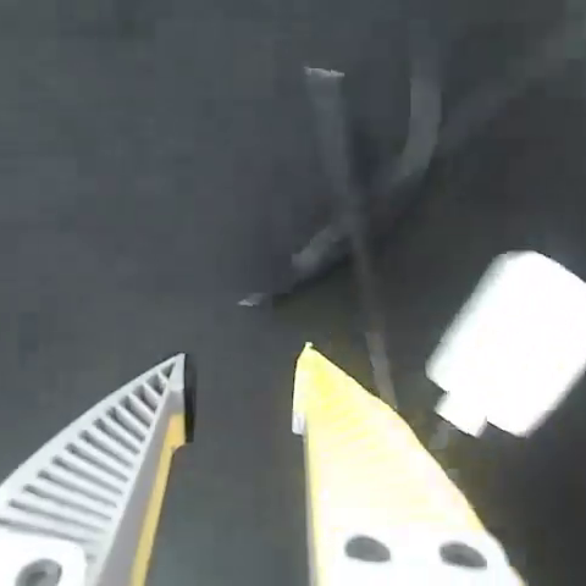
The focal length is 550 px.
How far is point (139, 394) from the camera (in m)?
0.12
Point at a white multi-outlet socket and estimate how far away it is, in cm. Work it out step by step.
Pixel: (520, 342)
Opposite edges: (457, 428), (571, 272)
Span in the image = sqrt((571 - 457)^2 + (428 - 272)^2) = 193 px
Actual span ≈ 6.2 cm
Depth = focal length * actual span / span in the image = 550 * 6.2 / 193 = 17.7 cm
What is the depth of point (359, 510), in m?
0.08
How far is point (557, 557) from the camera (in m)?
0.18
